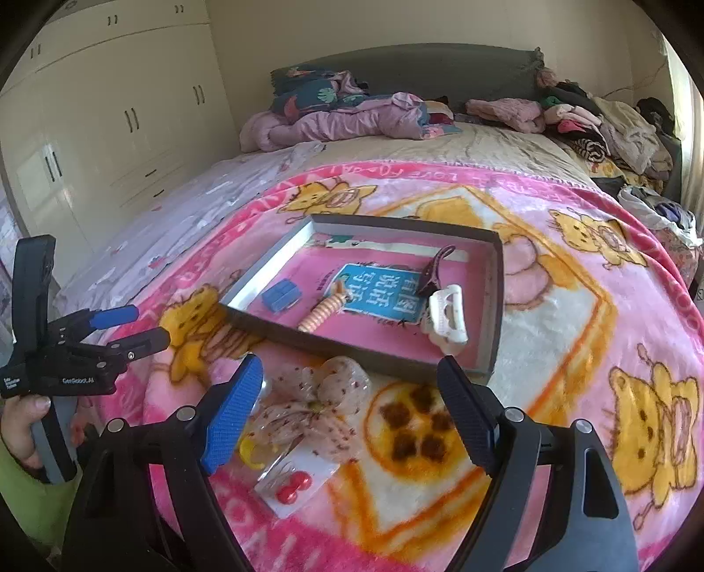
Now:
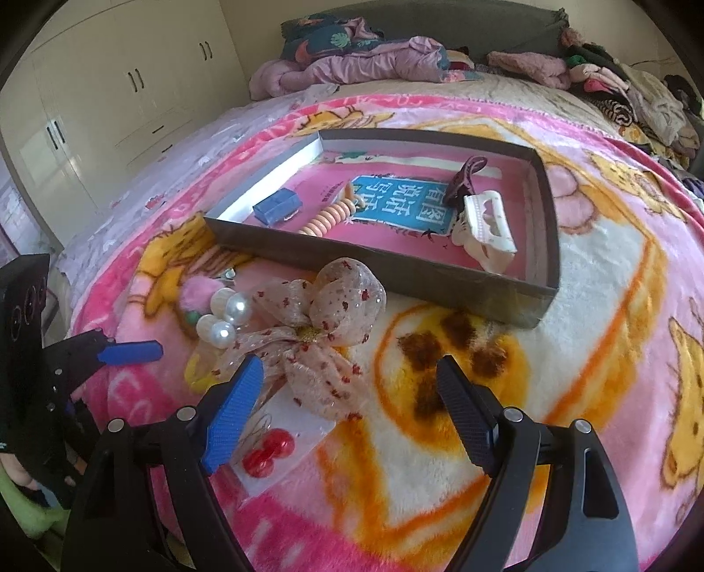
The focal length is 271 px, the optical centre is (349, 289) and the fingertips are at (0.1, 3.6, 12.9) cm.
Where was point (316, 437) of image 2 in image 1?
[326, 475]
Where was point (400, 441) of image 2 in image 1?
[383, 475]
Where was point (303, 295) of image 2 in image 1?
[312, 381]
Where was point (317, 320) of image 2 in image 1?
[323, 398]
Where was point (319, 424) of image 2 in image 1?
[329, 467]
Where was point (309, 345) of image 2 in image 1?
[318, 415]
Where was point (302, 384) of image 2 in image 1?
[317, 442]
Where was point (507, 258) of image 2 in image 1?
[460, 346]
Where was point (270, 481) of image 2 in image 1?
[295, 507]
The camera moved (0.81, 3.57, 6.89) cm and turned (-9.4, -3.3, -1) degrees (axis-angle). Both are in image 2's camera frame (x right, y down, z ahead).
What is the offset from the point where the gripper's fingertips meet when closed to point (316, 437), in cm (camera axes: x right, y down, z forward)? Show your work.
Match in image 1: (326, 475)
Lens distortion: too large to triangulate
Depth by eye ≈ 12.3 cm
Right of the camera ≈ -1.7 cm
Down from the camera ≈ 7.5 cm
Offset = (right, down, depth) − fingertips = (-1.7, 7.5, 12.3) − (0.1, 3.6, 12.9) = (-1.8, 3.9, -0.6) cm
Between the fingers? no
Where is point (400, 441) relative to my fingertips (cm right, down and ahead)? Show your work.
Match in image 1: (383, 475)
Lens distortion: too large to triangulate
Depth by eye ≈ 12.6 cm
Right of the camera ≈ 2.7 cm
Down from the camera ≈ 8.1 cm
Offset = (right, down, depth) − fingertips = (2.7, 8.1, 12.6) − (0.1, 3.6, 12.9) = (2.6, 4.5, -0.3) cm
Between the fingers? no
